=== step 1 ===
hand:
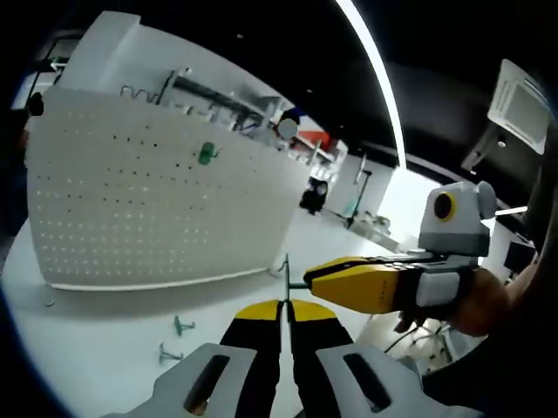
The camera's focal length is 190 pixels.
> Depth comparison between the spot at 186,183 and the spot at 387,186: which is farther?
the spot at 387,186
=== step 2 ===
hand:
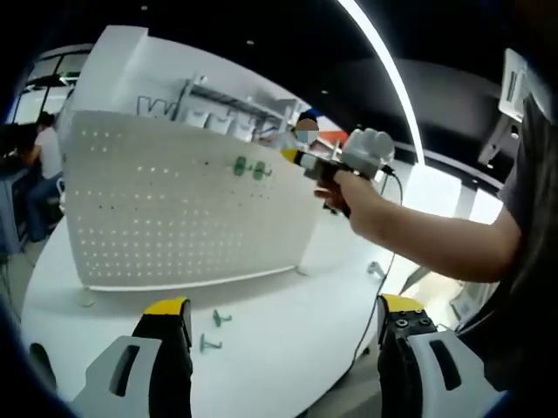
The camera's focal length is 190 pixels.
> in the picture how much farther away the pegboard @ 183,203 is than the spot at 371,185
0.09 meters
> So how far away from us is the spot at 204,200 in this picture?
0.36 meters
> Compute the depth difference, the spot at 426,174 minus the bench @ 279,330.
3.91 meters
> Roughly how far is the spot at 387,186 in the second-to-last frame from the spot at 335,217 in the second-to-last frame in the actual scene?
3.68 meters
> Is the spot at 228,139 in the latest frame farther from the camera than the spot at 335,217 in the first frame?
no
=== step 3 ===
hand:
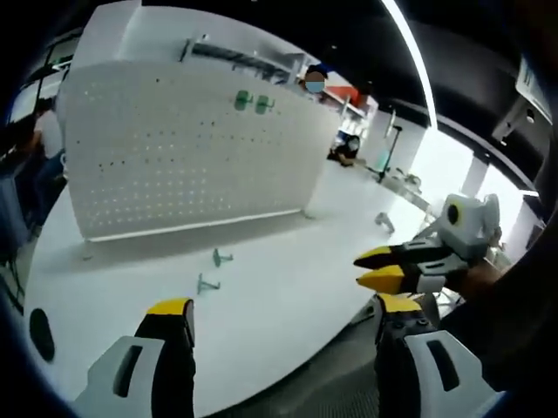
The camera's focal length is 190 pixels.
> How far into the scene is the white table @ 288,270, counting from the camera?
0.41 meters
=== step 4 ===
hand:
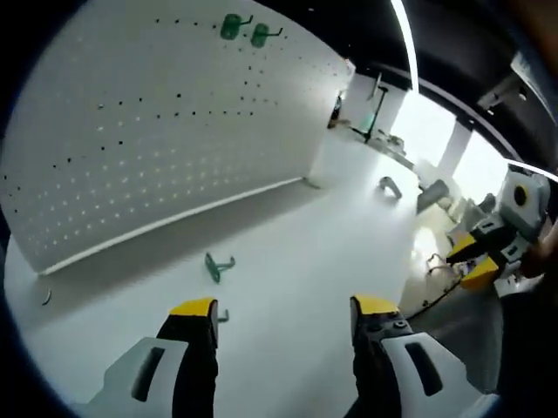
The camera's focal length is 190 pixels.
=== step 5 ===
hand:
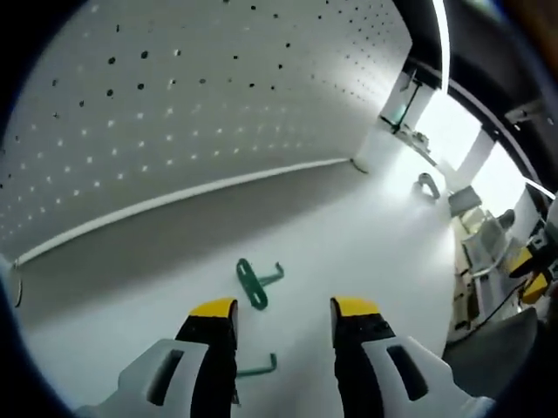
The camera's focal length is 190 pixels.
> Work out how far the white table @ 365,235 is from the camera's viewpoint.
0.24 meters
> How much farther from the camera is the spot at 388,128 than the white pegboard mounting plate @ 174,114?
1.57 meters
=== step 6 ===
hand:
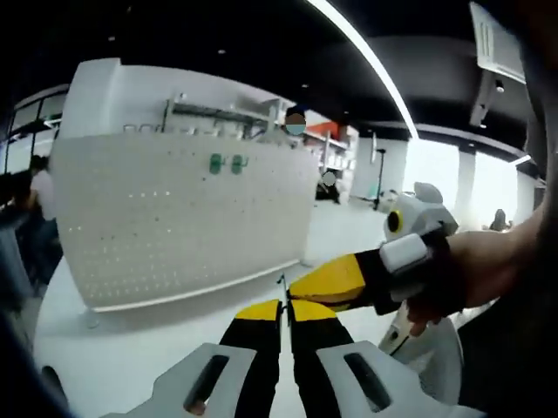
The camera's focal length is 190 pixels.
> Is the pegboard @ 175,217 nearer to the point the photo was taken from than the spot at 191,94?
yes
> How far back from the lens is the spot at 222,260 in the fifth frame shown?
0.16 meters
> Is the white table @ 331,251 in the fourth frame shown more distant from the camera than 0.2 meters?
yes
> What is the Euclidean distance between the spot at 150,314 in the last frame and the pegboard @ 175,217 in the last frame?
0.23 meters
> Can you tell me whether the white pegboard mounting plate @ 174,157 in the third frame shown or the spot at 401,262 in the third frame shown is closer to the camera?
the spot at 401,262 in the third frame shown
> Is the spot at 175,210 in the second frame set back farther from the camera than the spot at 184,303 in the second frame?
yes
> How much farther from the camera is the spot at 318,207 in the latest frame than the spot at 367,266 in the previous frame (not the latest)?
1.44 meters
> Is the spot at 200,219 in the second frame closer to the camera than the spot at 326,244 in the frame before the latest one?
no
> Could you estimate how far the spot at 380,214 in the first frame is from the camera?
4.91 meters
